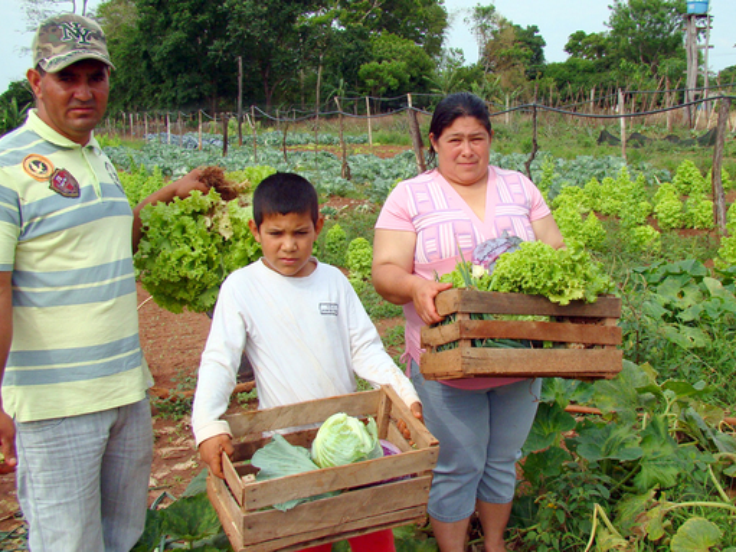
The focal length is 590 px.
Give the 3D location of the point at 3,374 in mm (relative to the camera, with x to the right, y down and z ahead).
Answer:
(-1130, 304, 1833)

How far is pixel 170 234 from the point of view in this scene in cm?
376

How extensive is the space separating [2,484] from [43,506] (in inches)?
86.0

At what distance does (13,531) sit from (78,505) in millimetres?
1556

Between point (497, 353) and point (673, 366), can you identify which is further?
point (673, 366)

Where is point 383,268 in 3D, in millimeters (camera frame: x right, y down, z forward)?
(65, -29, 2368)

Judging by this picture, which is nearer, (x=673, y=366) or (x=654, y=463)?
(x=654, y=463)

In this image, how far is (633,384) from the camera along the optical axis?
3.21m

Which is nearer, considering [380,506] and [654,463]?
[380,506]

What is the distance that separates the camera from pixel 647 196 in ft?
35.6

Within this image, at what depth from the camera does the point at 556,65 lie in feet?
167

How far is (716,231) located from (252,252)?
738cm

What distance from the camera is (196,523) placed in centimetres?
248

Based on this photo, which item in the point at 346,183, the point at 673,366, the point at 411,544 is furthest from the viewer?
the point at 346,183

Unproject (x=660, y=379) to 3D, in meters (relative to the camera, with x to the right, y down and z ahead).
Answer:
(2.07, 0.73, 4.12)

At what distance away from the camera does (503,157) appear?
16.4 meters

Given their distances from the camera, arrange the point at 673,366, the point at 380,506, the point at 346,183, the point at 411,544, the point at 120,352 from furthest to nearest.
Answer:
the point at 346,183, the point at 673,366, the point at 411,544, the point at 120,352, the point at 380,506

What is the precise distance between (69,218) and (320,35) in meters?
43.6

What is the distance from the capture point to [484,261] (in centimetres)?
228

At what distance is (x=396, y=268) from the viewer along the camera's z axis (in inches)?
92.4

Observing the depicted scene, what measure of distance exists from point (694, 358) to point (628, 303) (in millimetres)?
574

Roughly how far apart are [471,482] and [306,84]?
46.6 metres

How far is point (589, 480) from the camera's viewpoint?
9.40ft
